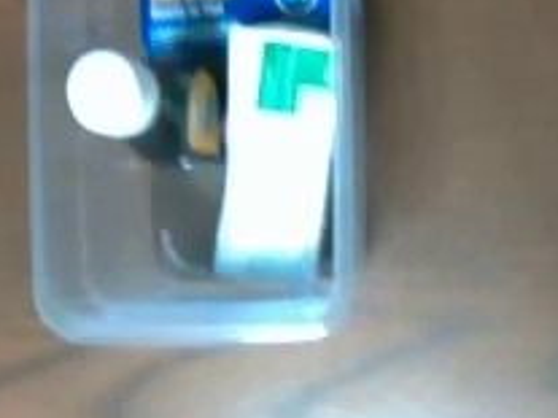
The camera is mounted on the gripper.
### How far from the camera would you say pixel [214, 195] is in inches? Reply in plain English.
The depth is 18.3 inches.

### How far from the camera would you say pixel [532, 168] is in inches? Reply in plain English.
The depth is 16.6 inches.

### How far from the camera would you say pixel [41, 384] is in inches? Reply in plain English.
The depth is 19.3 inches.

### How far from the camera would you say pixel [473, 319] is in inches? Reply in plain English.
The depth is 16.9 inches.

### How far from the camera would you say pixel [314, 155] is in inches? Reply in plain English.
The depth is 15.9 inches.

